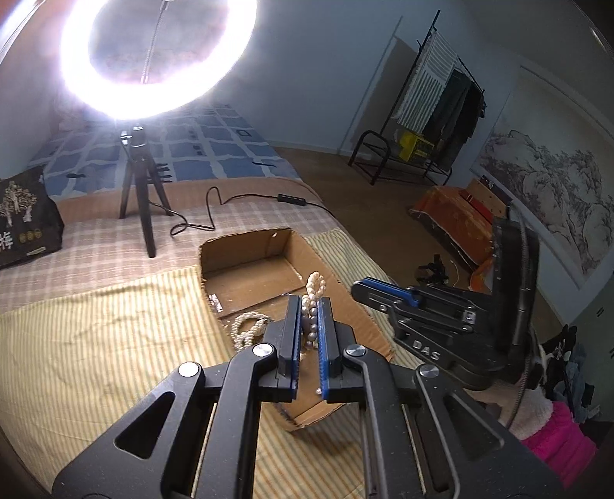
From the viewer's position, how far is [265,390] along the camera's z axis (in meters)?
0.066

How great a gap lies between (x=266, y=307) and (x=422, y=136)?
89.64 inches

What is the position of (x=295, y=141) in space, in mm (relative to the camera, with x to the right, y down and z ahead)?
(-98, -894, 1845)

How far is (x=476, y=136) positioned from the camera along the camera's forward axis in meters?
2.314

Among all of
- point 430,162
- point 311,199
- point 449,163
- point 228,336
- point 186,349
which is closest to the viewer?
point 228,336

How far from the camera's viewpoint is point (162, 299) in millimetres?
284

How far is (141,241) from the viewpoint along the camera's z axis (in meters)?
0.339

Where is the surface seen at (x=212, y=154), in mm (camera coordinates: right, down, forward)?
(-303, -304, 681)

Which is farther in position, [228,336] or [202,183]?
[202,183]

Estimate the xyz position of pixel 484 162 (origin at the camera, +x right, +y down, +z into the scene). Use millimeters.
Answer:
(2333, -1126, 2327)

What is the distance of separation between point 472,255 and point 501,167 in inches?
76.80

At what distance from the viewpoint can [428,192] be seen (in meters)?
1.505

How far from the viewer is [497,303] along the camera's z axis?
10.6 cm

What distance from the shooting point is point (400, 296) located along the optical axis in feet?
0.628

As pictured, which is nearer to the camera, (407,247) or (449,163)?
(407,247)

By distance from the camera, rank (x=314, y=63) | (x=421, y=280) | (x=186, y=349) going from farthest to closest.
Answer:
1. (x=314, y=63)
2. (x=421, y=280)
3. (x=186, y=349)

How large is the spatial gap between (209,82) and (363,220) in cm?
121.9

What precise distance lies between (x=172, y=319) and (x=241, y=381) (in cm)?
26.9

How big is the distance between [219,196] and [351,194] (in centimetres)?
122.3

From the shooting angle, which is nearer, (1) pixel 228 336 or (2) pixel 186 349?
(1) pixel 228 336

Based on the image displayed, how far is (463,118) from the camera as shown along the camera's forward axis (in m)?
1.685

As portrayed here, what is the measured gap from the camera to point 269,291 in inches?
13.99

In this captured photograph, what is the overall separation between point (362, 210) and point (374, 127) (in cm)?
116.4
